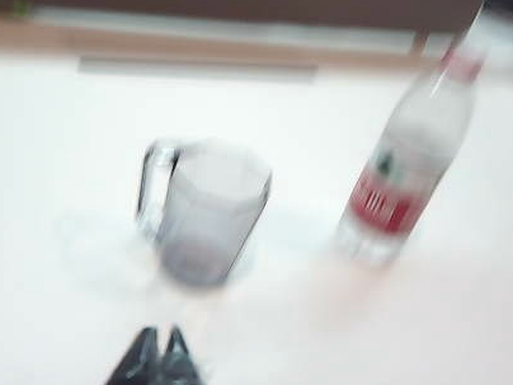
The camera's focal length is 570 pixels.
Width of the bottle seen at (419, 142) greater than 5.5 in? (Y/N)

N

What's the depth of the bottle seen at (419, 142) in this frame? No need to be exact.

Its depth is about 0.49 m.

